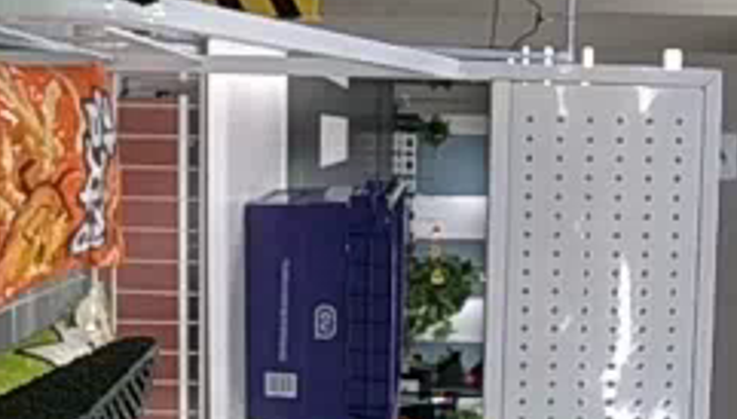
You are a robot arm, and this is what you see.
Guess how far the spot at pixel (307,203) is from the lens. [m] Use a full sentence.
The distance between the lens and the spot at pixel (307,203) is 1.449 m.
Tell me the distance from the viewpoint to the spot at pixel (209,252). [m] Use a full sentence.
The distance from the camera to the spot at pixel (209,252) is 1.200 m.
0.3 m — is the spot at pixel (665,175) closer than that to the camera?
no
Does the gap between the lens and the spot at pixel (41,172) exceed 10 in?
yes
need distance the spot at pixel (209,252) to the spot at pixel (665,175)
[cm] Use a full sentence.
The spot at pixel (209,252) and the spot at pixel (665,175) are 85.6 cm apart.
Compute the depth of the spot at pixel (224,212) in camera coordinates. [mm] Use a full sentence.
Relative to the camera, the spot at pixel (224,212) sits at a depth of 1319 mm.
